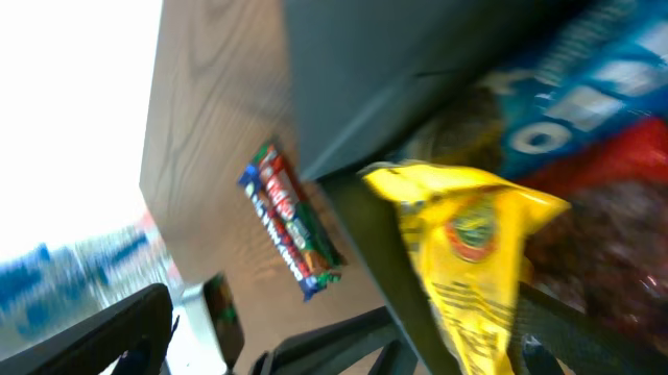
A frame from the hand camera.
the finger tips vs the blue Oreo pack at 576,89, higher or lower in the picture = lower
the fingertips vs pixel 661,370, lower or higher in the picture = higher
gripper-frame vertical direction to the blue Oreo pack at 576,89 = up
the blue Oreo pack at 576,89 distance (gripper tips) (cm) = 11
